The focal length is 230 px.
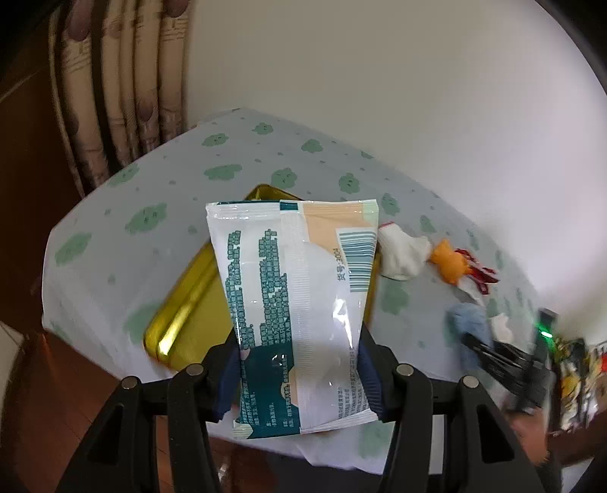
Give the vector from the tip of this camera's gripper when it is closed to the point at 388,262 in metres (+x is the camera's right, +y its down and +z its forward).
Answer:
(0.129, -0.032, 0.189)

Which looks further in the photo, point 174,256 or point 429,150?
point 429,150

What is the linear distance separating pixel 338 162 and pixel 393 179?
0.14 meters

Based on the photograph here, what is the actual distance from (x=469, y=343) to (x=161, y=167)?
558mm

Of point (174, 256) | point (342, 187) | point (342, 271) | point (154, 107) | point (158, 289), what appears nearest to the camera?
point (342, 271)

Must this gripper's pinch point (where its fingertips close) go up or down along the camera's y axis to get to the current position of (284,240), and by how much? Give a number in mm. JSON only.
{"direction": "up", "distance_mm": 44}

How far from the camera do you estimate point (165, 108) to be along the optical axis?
0.52m

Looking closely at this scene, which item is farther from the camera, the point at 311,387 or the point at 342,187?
the point at 342,187

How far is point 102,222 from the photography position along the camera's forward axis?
0.23 metres

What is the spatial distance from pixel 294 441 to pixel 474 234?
61.0cm

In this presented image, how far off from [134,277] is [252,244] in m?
0.20

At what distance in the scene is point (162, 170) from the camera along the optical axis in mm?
313

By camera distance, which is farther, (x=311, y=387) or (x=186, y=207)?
(x=186, y=207)

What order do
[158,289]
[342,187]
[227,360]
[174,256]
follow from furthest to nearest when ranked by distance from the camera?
[342,187] > [174,256] > [158,289] > [227,360]

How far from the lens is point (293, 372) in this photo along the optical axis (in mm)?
94

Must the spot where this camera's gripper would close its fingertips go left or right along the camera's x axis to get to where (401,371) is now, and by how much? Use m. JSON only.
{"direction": "right", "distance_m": 0.037}

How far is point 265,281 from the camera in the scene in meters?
0.10

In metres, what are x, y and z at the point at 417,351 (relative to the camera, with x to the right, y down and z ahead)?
(0.159, 0.122, 0.267)

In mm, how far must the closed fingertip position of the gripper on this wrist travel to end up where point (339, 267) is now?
46

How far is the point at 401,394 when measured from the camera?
65 millimetres

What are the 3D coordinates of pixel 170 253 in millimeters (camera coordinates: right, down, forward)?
(-151, -9, 241)

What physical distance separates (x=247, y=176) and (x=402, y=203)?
0.32 metres

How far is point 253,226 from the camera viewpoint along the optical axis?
100 millimetres

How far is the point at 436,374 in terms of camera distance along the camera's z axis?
25.0cm

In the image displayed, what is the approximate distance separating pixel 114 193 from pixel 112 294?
17.3cm

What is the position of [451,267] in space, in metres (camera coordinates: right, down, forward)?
(0.258, 0.011, 0.335)

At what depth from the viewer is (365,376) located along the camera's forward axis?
85mm
